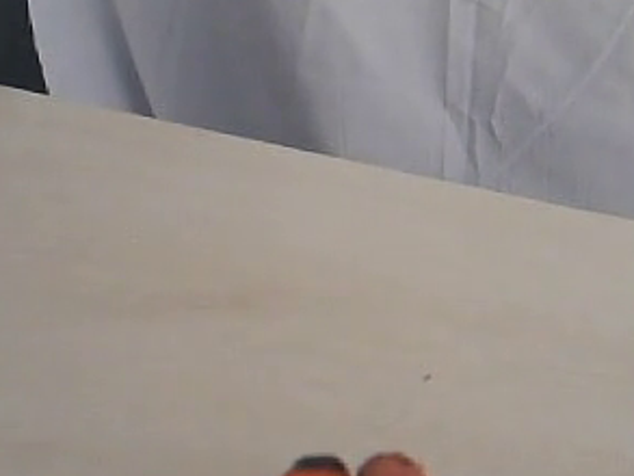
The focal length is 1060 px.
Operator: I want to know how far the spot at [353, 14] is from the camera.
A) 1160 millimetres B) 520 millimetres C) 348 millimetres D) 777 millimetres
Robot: D
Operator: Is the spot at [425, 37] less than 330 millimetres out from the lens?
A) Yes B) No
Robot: B
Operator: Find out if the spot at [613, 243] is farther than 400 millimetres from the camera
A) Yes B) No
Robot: A
